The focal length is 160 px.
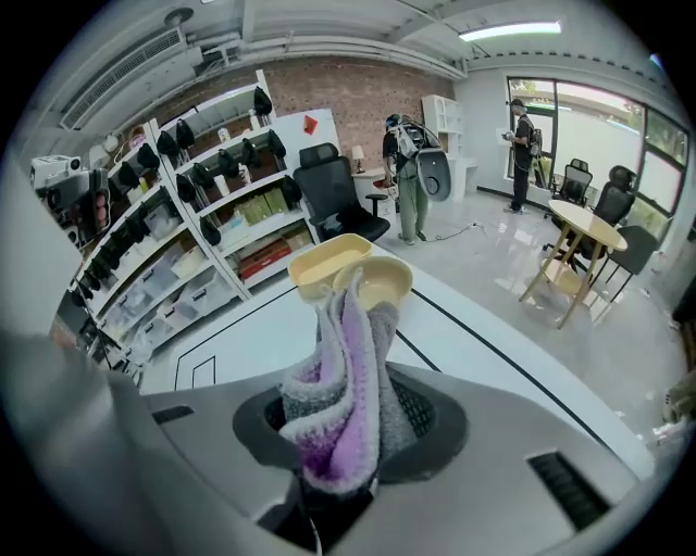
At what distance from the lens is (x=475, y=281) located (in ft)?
4.144

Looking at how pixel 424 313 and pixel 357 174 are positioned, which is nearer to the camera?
pixel 424 313

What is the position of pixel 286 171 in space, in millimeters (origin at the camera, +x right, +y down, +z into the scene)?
(-599, -1038, 1309)

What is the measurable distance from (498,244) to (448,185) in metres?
1.030

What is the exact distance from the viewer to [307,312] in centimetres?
29.6

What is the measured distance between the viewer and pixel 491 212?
2120mm

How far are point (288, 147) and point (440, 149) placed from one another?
135.1 centimetres

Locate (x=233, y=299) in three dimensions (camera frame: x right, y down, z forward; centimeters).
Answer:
(-147.5, 21.8, 180.5)

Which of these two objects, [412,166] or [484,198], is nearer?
[412,166]

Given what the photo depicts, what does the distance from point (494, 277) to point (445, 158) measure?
1.149 metres

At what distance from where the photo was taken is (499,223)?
1.841 m

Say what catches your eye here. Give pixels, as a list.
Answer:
- folded cloth (346, 402)

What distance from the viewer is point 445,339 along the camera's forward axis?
20.0cm

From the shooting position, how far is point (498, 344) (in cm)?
16.7

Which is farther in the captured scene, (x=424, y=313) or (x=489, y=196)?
(x=489, y=196)

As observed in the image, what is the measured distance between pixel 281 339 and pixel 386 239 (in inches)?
78.21

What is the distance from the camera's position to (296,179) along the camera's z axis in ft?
4.219

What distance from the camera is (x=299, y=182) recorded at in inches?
51.11
